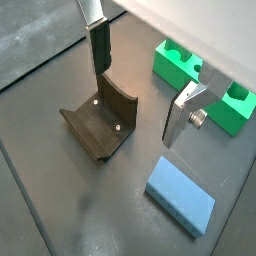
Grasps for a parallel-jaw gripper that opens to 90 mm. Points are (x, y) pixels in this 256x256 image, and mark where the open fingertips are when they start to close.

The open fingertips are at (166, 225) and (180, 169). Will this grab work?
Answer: Yes

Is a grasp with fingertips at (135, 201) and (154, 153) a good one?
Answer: No

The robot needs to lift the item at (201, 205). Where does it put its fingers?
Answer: [[166, 227], [191, 176]]

